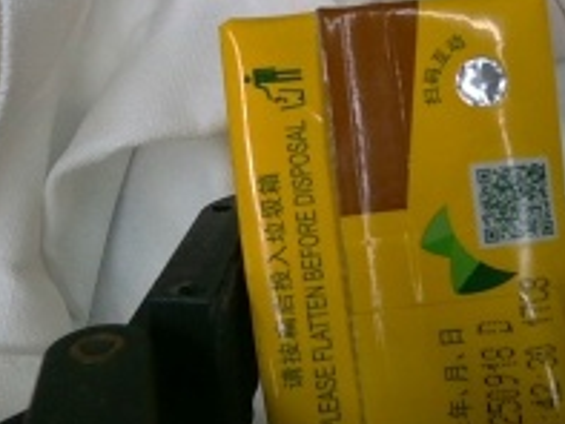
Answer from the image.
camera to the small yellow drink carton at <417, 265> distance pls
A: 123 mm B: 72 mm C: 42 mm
B: 72 mm

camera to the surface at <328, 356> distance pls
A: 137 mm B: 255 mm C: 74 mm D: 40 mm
C: 74 mm

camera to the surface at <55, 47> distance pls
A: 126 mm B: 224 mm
A: 126 mm

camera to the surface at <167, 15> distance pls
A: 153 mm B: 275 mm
A: 153 mm

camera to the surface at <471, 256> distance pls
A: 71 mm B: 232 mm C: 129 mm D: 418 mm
A: 71 mm

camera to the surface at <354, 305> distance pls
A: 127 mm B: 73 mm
B: 73 mm

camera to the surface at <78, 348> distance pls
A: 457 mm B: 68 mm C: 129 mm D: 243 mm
B: 68 mm

